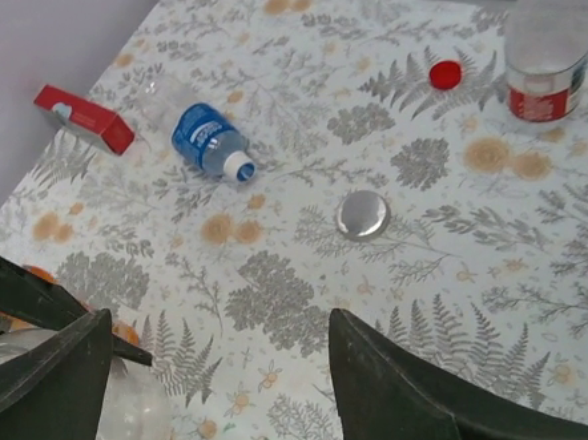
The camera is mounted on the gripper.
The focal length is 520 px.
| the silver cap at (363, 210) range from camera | 526 millimetres |
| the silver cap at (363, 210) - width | 54 millimetres |
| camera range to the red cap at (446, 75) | 548 millimetres |
